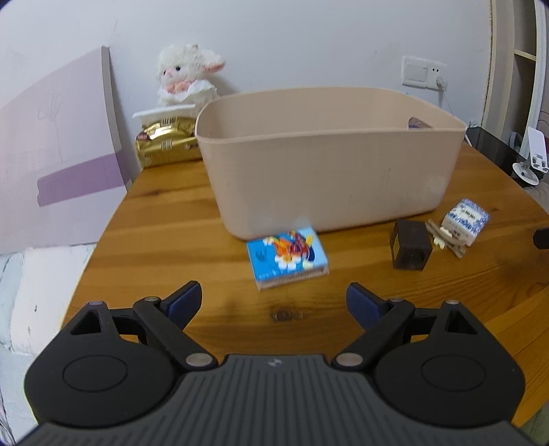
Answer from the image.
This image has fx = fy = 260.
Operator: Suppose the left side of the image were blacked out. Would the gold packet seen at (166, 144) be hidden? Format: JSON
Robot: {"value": "yes"}
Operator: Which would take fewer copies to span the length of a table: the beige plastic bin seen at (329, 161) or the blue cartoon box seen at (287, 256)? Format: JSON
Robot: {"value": "the beige plastic bin"}
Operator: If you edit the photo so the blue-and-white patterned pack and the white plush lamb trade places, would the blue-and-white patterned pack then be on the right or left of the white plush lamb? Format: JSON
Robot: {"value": "left"}
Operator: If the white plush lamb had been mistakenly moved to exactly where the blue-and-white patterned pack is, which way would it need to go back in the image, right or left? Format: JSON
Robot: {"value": "left"}
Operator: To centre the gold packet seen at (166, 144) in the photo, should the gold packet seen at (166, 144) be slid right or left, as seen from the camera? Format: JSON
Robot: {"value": "right"}
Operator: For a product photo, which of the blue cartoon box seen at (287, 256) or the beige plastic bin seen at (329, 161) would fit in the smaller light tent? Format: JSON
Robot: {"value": "the blue cartoon box"}
